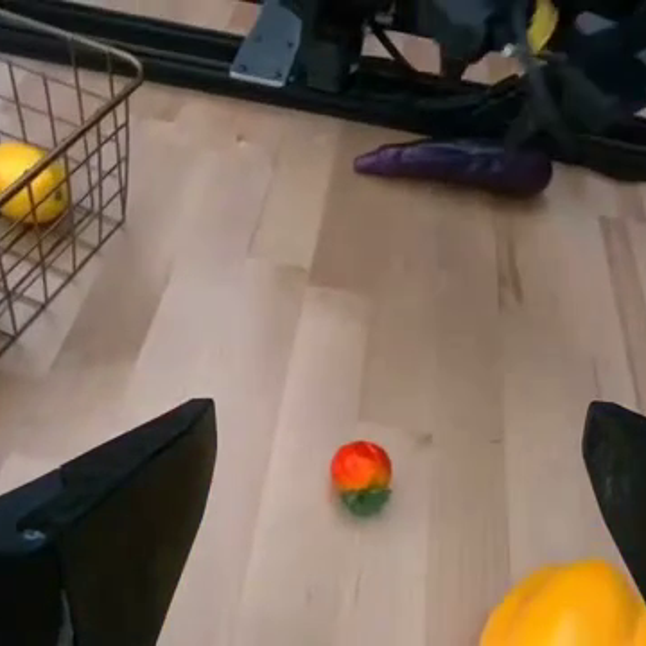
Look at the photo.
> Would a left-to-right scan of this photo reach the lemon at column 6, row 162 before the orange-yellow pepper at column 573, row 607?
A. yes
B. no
A.
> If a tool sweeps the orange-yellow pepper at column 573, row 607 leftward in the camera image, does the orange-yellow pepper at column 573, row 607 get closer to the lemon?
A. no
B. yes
B.
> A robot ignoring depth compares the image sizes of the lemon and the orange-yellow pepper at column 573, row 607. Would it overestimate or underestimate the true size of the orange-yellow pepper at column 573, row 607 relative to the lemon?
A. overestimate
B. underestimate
A.
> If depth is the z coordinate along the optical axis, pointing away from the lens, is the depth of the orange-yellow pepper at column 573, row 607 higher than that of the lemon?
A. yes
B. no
B.
